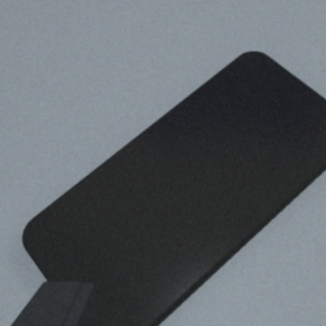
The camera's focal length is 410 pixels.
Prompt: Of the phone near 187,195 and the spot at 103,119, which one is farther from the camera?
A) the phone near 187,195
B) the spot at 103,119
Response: B

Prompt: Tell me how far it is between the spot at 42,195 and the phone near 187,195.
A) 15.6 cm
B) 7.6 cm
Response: B

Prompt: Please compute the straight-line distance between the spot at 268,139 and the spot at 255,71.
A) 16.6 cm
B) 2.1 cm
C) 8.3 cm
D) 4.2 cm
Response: D

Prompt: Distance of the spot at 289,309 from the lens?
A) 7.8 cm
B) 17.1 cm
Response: B

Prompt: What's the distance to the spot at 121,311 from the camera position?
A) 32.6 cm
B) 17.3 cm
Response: B

